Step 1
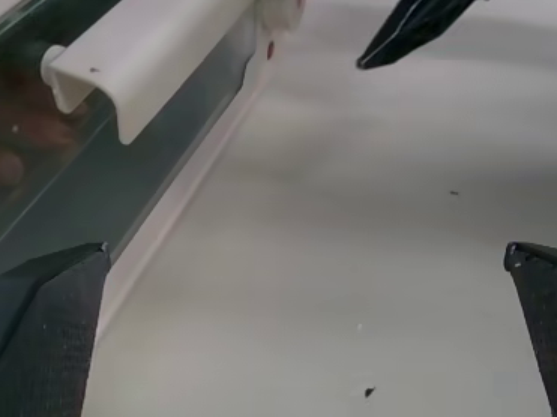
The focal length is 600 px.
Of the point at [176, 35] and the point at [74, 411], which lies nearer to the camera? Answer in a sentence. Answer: In this photo, of the point at [176, 35] and the point at [74, 411], the one closer to the camera is the point at [74, 411].
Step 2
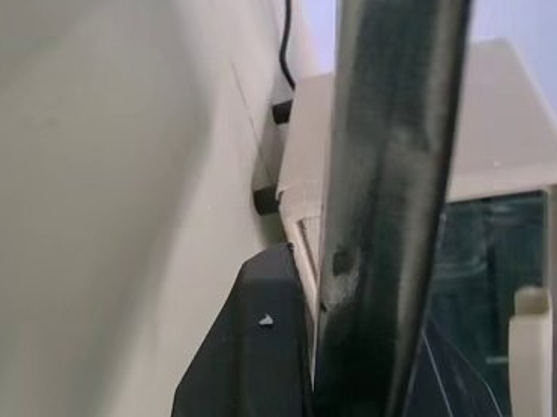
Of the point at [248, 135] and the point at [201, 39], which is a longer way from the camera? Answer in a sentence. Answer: Of the pair the point at [248, 135] and the point at [201, 39], the one farther out is the point at [248, 135].
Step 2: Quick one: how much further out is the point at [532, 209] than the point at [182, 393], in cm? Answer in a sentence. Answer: The extra depth of the point at [532, 209] over the point at [182, 393] is 28.7 cm.
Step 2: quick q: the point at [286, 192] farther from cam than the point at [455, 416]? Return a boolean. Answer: true
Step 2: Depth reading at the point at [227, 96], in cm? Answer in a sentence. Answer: The camera's distance to the point at [227, 96] comes out to 35.8 cm.
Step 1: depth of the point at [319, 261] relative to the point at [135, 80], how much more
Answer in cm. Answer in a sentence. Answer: The front-to-back separation from the point at [135, 80] back to the point at [319, 261] is 14.2 cm.
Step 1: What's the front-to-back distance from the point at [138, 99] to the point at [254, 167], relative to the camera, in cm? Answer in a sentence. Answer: The camera's distance to the point at [254, 167] is greater than its distance to the point at [138, 99] by 18.6 cm.
